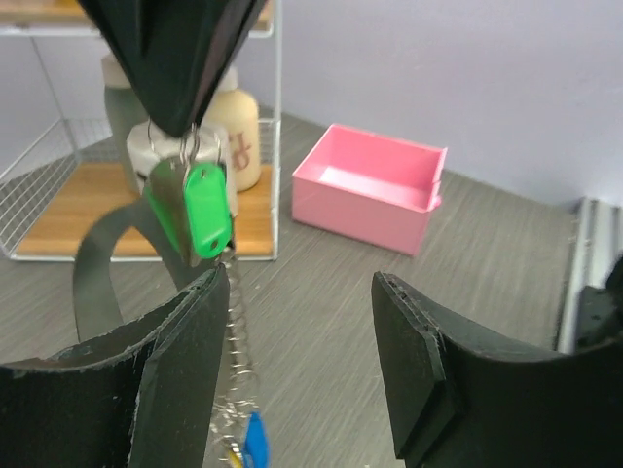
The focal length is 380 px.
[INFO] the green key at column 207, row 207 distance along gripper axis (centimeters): 3.9
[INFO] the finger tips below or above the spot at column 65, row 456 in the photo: above
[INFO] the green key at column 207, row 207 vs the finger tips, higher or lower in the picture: higher
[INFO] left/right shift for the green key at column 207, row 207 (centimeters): left by 4.4
